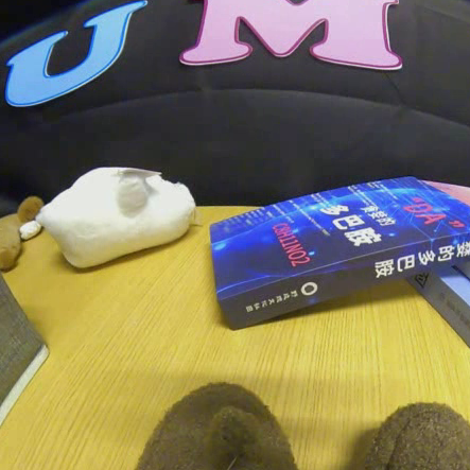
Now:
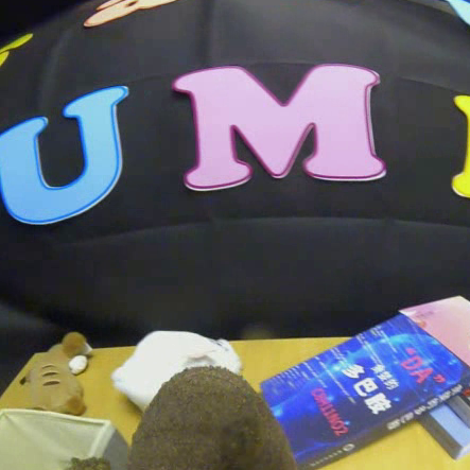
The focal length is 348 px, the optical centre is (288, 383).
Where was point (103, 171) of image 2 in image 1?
[102, 57]
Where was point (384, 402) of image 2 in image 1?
[372, 236]
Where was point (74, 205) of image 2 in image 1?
[67, 86]
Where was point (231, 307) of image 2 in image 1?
[213, 171]
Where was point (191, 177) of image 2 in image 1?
[187, 54]
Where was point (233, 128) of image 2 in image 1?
[240, 19]
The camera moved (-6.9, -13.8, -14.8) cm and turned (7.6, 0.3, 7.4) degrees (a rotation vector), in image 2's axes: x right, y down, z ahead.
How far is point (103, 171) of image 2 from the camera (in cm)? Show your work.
In image 1: (102, 57)
Lens distortion: too large to triangulate
Depth ≈ 44.2 cm
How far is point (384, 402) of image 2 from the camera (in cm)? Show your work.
In image 1: (372, 236)
Lens distortion: too large to triangulate
Depth ≈ 43.0 cm
